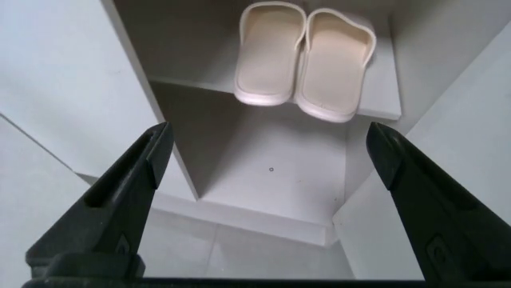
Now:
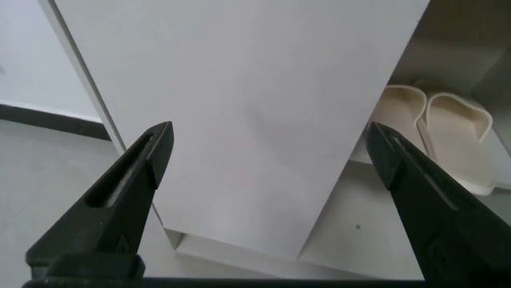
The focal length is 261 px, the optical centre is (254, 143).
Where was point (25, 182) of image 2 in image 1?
out of view
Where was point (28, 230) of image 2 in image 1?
out of view
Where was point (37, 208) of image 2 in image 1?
out of view
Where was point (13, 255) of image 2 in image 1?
out of view
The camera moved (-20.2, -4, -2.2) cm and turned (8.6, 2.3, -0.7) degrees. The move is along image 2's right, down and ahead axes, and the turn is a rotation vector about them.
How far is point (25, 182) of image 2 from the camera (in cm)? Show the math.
In image 1: out of view, so can't triangulate
Depth by eye: about 79.4 cm
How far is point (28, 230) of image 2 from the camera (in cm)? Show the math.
In image 1: out of view, so can't triangulate
Depth by eye: about 69.1 cm
